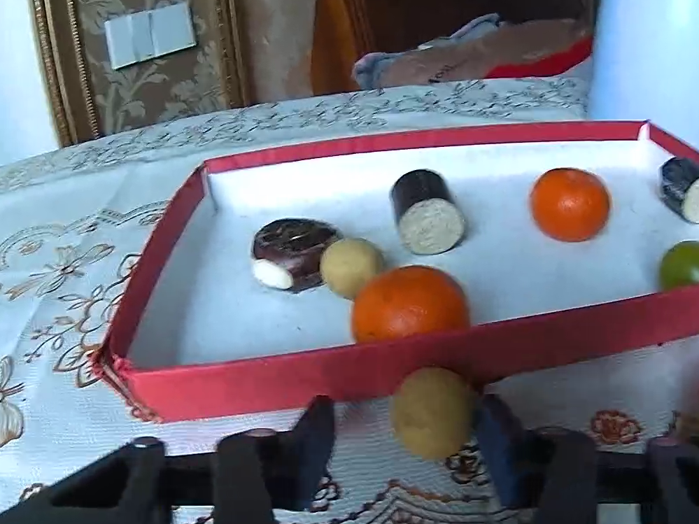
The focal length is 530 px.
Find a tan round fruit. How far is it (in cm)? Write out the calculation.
Location: (432, 405)
Endpoints: (424, 458), (438, 368)
Apparent size = sqrt((438 - 424)^2 + (458 - 368)^2) = 91 px
Physical size: about 2.8 cm
Distance = focal length * physical size / apparent size = 530 * 2.8 / 91 = 16.3 cm
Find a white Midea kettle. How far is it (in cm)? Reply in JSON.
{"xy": [676, 61], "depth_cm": 34.0}
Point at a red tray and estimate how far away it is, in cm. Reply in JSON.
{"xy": [199, 342], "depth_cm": 21.6}
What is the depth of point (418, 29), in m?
1.268
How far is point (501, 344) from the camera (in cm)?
17.8
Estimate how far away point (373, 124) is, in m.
0.461
